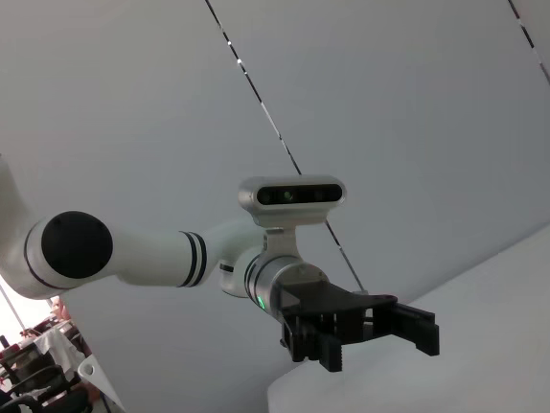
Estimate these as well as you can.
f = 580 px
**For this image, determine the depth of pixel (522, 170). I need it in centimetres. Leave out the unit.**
88.1

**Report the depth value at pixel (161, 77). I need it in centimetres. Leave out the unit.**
84.3

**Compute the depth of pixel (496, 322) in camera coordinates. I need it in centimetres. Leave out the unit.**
66.4

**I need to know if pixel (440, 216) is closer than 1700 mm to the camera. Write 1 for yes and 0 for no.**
1

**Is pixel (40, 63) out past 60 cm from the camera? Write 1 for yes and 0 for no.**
1

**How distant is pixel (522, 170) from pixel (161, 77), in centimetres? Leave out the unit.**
55.7

